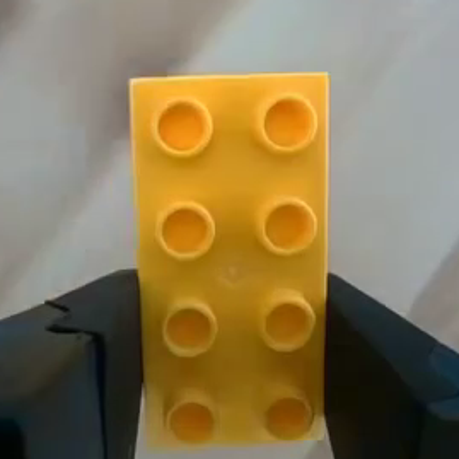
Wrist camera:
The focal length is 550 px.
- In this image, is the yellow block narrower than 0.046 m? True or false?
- true
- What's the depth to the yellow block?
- 0.094 m
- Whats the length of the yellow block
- 0.064 m
